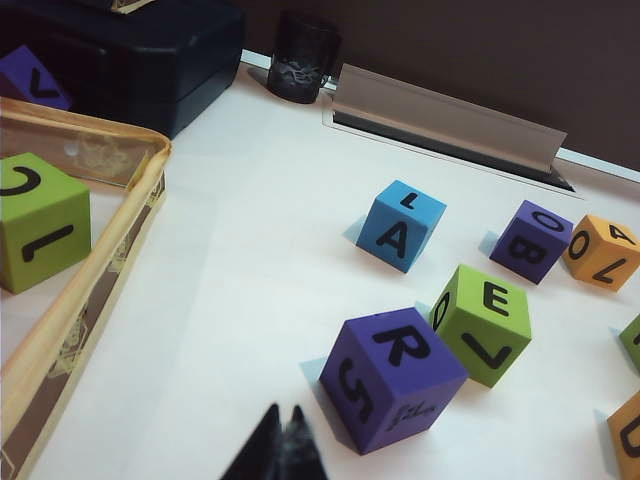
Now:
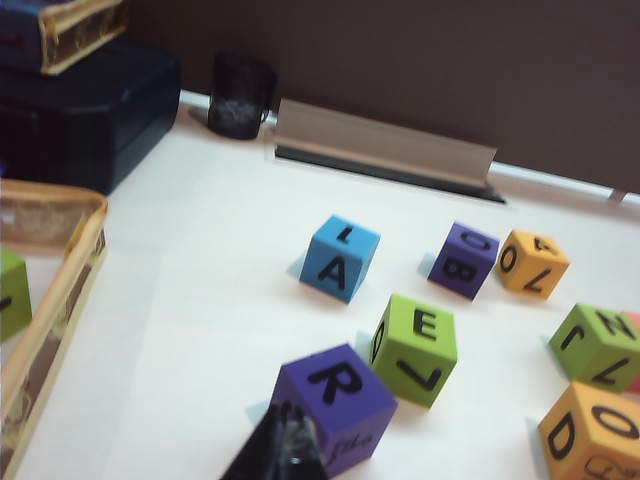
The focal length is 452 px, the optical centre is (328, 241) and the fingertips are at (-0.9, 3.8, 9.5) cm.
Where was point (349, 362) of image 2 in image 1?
[416, 327]
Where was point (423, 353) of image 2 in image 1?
[494, 327]
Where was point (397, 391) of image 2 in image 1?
[464, 363]
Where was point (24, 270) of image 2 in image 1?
[87, 199]
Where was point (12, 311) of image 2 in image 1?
[73, 239]
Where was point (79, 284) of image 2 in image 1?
[139, 222]
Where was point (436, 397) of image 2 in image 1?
[500, 377]
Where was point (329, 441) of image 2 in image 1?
[395, 403]
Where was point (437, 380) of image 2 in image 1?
[504, 359]
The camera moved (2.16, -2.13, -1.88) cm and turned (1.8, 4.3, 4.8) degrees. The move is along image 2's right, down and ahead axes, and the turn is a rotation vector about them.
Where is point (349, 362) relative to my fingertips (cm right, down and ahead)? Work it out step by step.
In image 1: (416, 327)
Lens distortion: small
With the camera's turn undone = (416, 327) rotated by (-1.8, -4.3, -4.8) degrees = (389, 334)
Shift in x = 389 - 349 = 40 px
Pixels from centre = 389 - 328 = 61 px
Depth = (focal length * move right - pixels from centre * move ahead) / shift = (452 * 2.16 - 61 * (-1.88)) / 40 = (976.32 - (-114.68)) / 40 = 1091 / 40 = 27.3 cm
Right of the camera = (x - centre x) * depth / focal length = (349 - 328) * 27.3 / 452 = 1.3 cm
Down from the camera = (y - centre y) * depth / focal length = (362 - 241) * 27.3 / 452 = 7.3 cm
Offset = (right, down, depth) - fingertips = (1.3, 7.3, 27.3) - (-0.9, 3.8, 9.5) = (2.2, 3.5, 17.8) cm
Is that point where the fingertips would close? no
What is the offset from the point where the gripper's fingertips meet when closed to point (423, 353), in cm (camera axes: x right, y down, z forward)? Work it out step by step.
In image 1: (494, 327)
Lens distortion: small
With the camera's turn undone = (494, 327) rotated by (-1.8, -4.3, -4.8) degrees = (464, 327)
Shift in x = 464 - 423 = 41 px
Pixels from centre = 464 - 328 = 136 px
Depth = (focal length * move right - pixels from centre * move ahead) / shift = (452 * 2.16 - 136 * (-1.88)) / 41 = (976.32 - (-255.68)) / 41 = 1232 / 41 = 30.0 cm
Right of the camera = (x - centre x) * depth / focal length = (423 - 328) * 30.0 / 452 = 6.3 cm
Down from the camera = (y - centre y) * depth / focal length = (353 - 241) * 30.0 / 452 = 7.4 cm
Offset = (right, down, depth) - fingertips = (6.3, 7.4, 30.0) - (-0.9, 3.8, 9.5) = (7.2, 3.6, 20.5) cm
Is that point where the fingertips would close? no
